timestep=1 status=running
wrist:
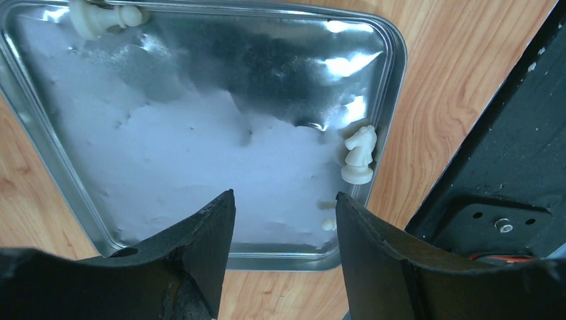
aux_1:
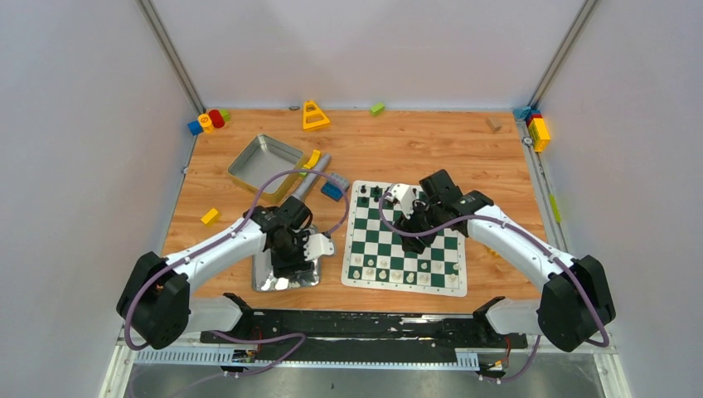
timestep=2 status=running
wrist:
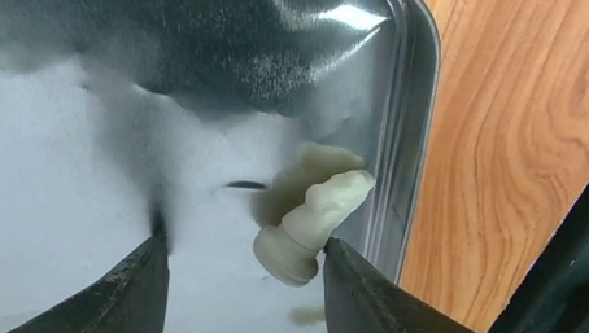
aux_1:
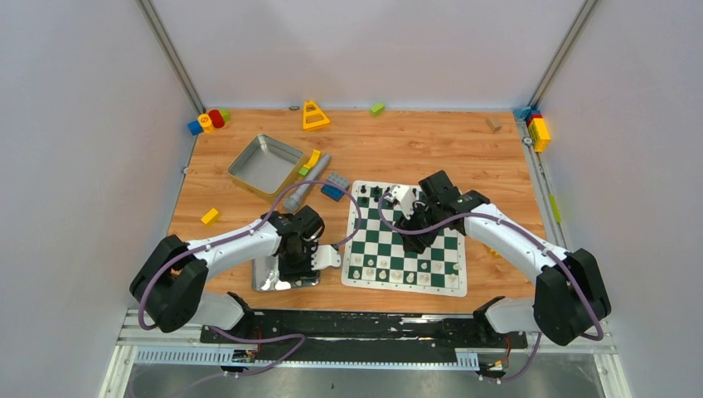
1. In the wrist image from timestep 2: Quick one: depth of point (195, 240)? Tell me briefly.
The image puts point (195, 240) at a depth of 147 mm.
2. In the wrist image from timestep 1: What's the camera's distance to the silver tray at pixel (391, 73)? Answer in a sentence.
The range from the camera to the silver tray at pixel (391, 73) is 140 mm.
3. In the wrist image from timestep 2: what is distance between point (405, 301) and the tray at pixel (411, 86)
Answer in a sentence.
distance from point (405, 301) to the tray at pixel (411, 86) is roughly 47 mm
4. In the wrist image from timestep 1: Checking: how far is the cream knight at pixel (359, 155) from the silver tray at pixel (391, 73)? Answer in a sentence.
Going straight from the cream knight at pixel (359, 155) to the silver tray at pixel (391, 73) covers 45 mm.
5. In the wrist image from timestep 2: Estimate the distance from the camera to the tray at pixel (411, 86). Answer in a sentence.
The camera is separated from the tray at pixel (411, 86) by 123 mm.
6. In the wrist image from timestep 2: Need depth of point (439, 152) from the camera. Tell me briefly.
Point (439, 152) appears at a camera distance of 140 mm.
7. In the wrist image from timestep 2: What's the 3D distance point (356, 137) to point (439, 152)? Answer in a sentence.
The direct distance between point (356, 137) and point (439, 152) works out to 23 mm.
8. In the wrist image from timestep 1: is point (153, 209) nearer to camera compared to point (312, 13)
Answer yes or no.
No
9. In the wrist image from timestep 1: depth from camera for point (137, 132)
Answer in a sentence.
Seen from the camera, point (137, 132) lies at a depth of 159 mm.
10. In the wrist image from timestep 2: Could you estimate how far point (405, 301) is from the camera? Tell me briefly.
The distance from the camera to point (405, 301) is 101 mm.
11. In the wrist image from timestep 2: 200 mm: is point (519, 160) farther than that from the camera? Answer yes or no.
No
